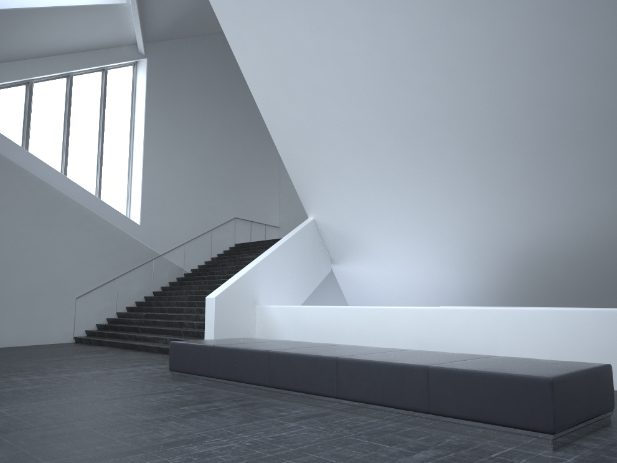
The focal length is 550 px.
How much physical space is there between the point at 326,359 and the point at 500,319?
12.5 ft

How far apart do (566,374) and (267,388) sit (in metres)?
3.49

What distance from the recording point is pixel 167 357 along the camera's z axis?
1160 centimetres

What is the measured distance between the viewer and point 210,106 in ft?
72.5

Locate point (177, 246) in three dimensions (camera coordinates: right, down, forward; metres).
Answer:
(-4.72, 0.54, 19.97)

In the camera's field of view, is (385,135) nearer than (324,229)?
Yes

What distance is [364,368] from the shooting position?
571cm

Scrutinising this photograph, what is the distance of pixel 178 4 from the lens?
60.0ft

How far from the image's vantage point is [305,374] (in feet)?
20.7

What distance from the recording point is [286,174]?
2594 centimetres

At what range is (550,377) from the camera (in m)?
4.42

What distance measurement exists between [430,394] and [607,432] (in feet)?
5.26

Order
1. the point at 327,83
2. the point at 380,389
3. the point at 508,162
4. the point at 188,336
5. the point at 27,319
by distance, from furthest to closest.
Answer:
the point at 27,319 > the point at 188,336 > the point at 327,83 > the point at 508,162 > the point at 380,389

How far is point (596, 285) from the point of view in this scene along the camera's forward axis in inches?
441

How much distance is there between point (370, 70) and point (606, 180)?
459cm

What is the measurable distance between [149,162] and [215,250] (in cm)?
455

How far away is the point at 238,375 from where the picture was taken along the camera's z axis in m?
7.18

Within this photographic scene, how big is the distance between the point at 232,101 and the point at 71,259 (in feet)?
33.9

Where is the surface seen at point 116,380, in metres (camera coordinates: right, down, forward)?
(-2.86, 2.22, 8.26)

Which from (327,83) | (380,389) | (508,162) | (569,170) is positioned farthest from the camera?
(327,83)

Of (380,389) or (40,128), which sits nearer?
(380,389)

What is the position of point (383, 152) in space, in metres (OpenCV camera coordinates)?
(1.66, -1.75, 12.27)

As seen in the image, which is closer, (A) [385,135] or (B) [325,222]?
(A) [385,135]
